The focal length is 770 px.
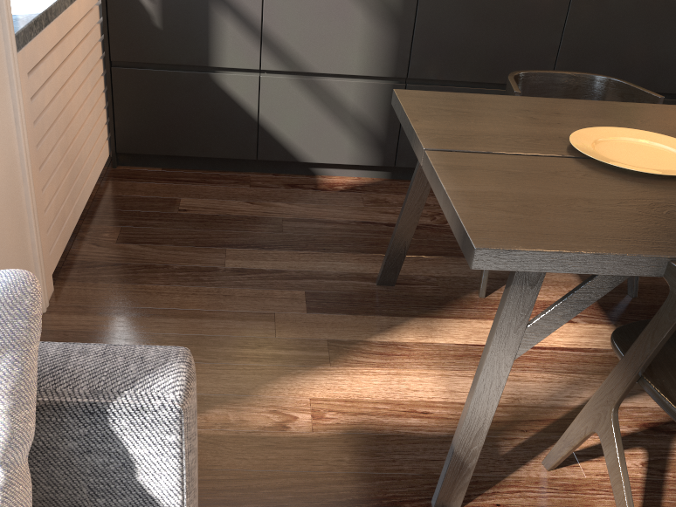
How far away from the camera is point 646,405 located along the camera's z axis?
7.33ft

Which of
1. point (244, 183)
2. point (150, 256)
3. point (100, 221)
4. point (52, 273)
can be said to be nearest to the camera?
point (52, 273)

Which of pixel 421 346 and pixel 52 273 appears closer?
pixel 421 346

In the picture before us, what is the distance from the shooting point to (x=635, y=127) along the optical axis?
228cm

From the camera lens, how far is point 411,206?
101 inches

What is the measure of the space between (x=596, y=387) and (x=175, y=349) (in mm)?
1555

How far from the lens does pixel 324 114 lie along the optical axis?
3468 mm

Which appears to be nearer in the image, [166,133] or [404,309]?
[404,309]

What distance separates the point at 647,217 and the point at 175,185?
85.9 inches

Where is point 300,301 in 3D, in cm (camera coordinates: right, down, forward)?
(-13, 16, 258)

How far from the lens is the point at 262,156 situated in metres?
3.53

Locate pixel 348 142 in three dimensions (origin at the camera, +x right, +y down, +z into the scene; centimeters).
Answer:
(5, -49, 354)

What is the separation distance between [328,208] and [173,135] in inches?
30.5

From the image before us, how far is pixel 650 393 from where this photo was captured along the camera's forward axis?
161 cm

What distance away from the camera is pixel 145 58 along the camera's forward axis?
3.29m

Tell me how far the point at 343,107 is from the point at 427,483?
201cm

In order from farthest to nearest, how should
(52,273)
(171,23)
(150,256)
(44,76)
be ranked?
(171,23)
(150,256)
(52,273)
(44,76)

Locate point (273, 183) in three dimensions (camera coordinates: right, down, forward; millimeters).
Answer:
(-288, -309, 3495)

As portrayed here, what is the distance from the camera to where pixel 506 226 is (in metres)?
1.58

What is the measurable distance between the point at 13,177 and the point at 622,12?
255cm

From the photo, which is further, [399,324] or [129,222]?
[129,222]

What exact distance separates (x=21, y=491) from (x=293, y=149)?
8.93 ft

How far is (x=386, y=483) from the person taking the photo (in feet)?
6.04
